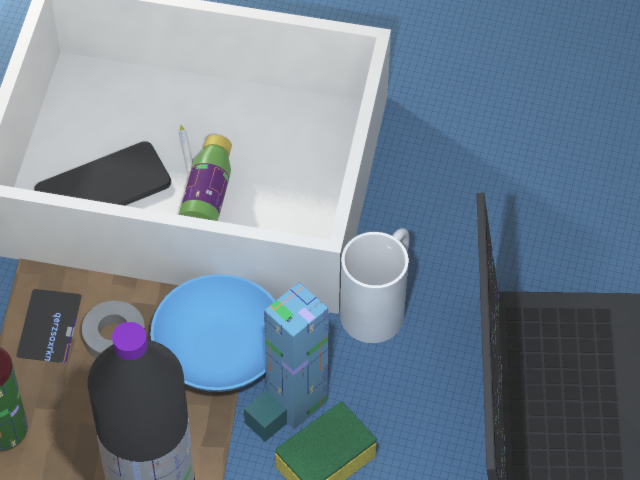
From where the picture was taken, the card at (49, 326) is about 2.09m away.
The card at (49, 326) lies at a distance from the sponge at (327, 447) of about 0.34m.
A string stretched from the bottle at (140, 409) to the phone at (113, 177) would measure 0.49m.
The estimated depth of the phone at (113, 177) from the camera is 2.19m.
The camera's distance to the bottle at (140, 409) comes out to 1.76m.
